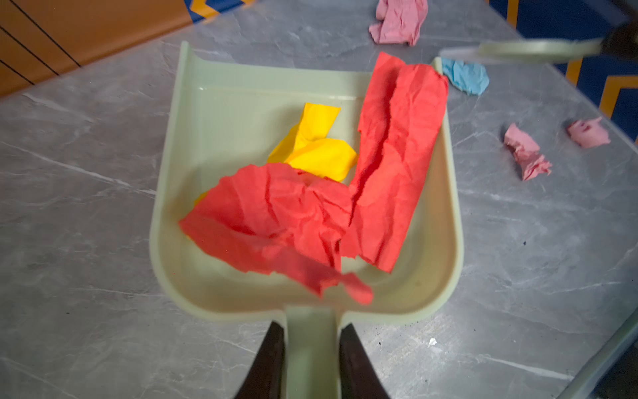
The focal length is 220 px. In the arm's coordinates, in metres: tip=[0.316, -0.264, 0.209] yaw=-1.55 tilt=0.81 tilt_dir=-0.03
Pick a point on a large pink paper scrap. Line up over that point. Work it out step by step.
Large pink paper scrap: pixel (532, 162)
Where the gripper would land: (309, 324)
Gap right in the image ≈ 0.335 m
Gap up in the image ≈ 0.163 m
Image right, in the arm's axes = (cos(yaw), sin(yaw)) = (cos(-1.55), sin(-1.55)) = (0.021, -1.000)
Image up, in the arm's axes = (-sin(yaw), cos(yaw)) = (1.000, 0.021)
Move = gap right · image right + gap up · image up = 0.335 · (0.021, -1.000) + 0.163 · (1.000, 0.021) = (0.170, -0.332) m
Target = tip + move = (0.316, -0.264) + (0.170, -0.332) = (0.486, -0.596) m
Distance to move = √(0.170² + (-0.332)²) = 0.373 m
Already lined up (within 0.02 m)? 0.373 ≥ 0.02, so no
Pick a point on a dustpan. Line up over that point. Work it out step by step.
Dustpan: pixel (238, 105)
Where the gripper would land: (309, 324)
Gap right in the image ≈ -0.040 m
Gap up in the image ≈ 0.104 m
Image right, in the arm's axes = (cos(yaw), sin(yaw)) = (cos(-1.55), sin(-1.55)) = (0.021, -1.000)
Image up, in the arm's axes = (-sin(yaw), cos(yaw)) = (1.000, 0.021)
Move = gap right · image right + gap up · image up = -0.040 · (0.021, -1.000) + 0.104 · (1.000, 0.021) = (0.103, 0.042) m
Target = tip + move = (0.316, -0.264) + (0.103, 0.042) = (0.419, -0.222) m
Distance to move = √(0.103² + 0.042²) = 0.111 m
Already lined up (within 0.02 m)? 0.111 ≥ 0.02, so no
